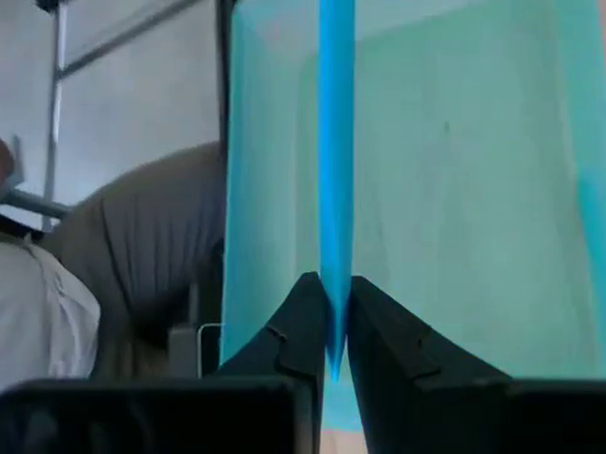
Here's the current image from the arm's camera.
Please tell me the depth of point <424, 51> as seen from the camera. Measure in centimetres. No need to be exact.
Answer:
Approximately 27 cm
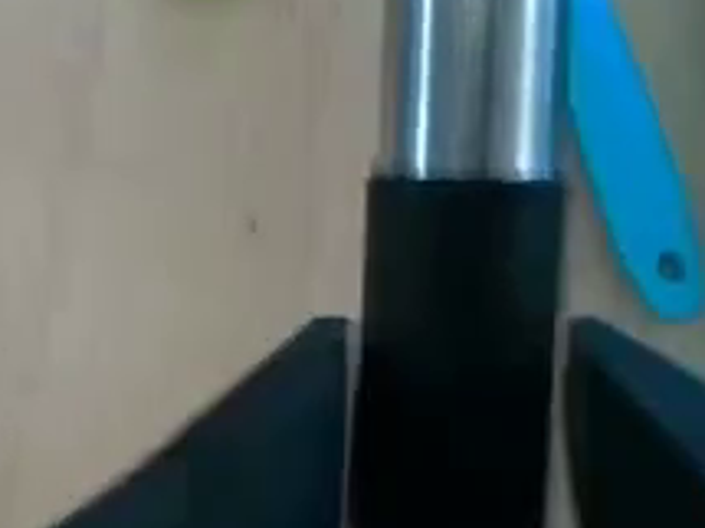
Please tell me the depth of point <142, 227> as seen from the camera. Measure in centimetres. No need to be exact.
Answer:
Approximately 21 cm
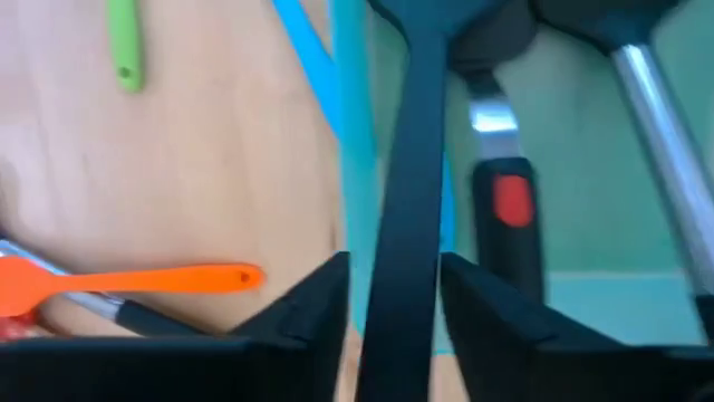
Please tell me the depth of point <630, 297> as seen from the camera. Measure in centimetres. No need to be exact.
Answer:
Approximately 19 cm
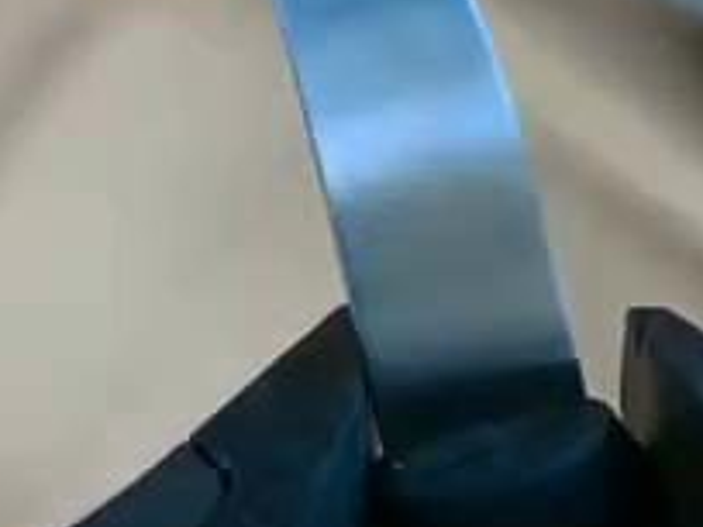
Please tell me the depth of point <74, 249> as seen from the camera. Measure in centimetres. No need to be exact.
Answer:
Approximately 26 cm
